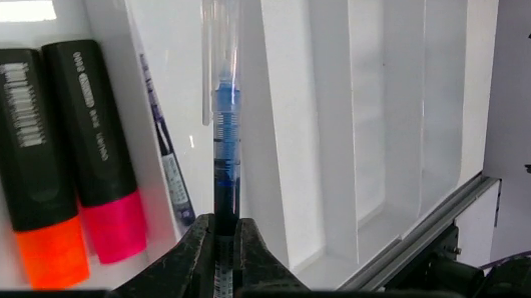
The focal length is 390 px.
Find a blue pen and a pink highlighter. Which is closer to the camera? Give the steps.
Blue pen: pixel (224, 128), depth ≈ 13.5 cm
Pink highlighter: pixel (99, 173), depth ≈ 17.8 cm
Depths: 13.5 < 17.8
Answer: blue pen
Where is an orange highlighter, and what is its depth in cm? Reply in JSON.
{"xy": [33, 188], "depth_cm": 16.0}
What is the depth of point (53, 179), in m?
0.17
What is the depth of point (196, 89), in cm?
22.2
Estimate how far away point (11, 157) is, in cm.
15.5
